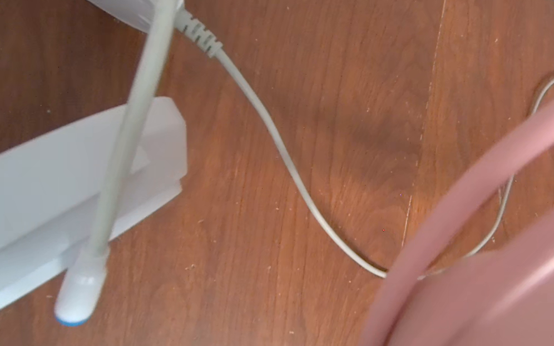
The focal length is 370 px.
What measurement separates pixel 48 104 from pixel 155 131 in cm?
9.2

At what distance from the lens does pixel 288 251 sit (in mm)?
240

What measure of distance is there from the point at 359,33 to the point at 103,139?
18.7 centimetres

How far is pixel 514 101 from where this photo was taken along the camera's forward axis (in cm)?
30.9

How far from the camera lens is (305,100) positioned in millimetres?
242

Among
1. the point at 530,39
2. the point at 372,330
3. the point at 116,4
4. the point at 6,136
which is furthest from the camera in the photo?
the point at 530,39

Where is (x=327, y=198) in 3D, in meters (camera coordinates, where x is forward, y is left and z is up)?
(0.248, -0.035, -0.016)

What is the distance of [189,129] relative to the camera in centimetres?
22.2

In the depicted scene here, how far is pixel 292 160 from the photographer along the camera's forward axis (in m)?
0.24

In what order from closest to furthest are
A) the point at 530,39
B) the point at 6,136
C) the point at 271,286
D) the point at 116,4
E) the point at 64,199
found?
the point at 64,199, the point at 116,4, the point at 6,136, the point at 271,286, the point at 530,39

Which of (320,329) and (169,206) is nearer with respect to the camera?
(169,206)

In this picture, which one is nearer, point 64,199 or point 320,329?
point 64,199

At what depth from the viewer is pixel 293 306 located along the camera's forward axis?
24.2 cm

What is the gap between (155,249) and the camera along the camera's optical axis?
0.22m

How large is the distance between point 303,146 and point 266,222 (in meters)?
0.05

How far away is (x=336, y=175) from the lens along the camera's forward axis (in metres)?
0.25

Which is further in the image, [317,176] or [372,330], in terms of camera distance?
[317,176]

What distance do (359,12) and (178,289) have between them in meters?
0.20

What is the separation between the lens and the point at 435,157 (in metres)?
0.28

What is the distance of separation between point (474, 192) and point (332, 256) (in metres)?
0.20

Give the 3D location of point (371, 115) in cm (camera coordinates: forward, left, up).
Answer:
(25.8, -6.7, 3.8)

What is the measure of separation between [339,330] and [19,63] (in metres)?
0.22

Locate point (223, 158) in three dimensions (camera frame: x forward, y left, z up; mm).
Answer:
(227, 27, 7)
